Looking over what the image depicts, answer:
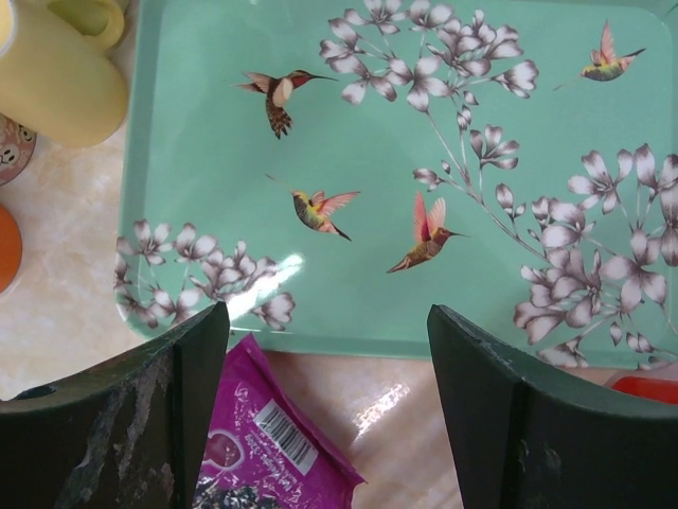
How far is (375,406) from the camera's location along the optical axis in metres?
0.33

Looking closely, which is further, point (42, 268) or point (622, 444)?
point (42, 268)

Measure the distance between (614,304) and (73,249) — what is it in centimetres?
43.7

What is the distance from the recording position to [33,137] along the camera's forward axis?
33.4 centimetres

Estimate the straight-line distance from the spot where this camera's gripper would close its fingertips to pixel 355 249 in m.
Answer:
0.18

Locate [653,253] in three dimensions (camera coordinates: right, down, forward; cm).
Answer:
(25.3, -0.3, 33.0)

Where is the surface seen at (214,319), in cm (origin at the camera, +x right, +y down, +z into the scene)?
(-4.0, 2.0, 13.2)

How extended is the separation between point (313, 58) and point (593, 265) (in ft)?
0.92

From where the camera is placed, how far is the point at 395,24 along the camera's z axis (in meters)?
0.34

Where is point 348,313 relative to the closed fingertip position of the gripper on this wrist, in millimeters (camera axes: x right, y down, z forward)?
(11, 23, 177)

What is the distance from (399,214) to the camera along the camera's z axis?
13.01 inches

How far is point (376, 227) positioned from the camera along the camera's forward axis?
1.082ft

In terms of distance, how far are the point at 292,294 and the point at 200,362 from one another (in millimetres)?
210

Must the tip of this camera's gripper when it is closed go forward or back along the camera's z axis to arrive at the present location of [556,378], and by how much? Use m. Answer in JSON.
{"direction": "back", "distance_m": 0.063}

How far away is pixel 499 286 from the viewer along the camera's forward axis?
32.8 cm

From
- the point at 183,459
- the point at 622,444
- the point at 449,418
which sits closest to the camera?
the point at 622,444

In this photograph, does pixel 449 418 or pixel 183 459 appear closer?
pixel 183 459

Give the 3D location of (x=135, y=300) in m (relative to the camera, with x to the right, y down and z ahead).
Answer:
(-0.159, 0.033, 0.323)

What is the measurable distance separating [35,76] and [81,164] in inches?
3.56

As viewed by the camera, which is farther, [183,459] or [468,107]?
[468,107]

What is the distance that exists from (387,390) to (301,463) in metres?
0.10

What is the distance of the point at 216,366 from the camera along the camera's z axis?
0.441 ft

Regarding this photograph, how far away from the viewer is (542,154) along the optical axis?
334 mm

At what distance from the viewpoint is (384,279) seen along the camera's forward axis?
32.8 centimetres

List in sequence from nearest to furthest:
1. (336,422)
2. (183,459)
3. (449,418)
(183,459) < (449,418) < (336,422)

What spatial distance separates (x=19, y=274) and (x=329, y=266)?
0.822ft

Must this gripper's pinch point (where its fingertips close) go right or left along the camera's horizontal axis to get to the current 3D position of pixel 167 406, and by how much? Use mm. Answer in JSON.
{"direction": "left", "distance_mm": 36}
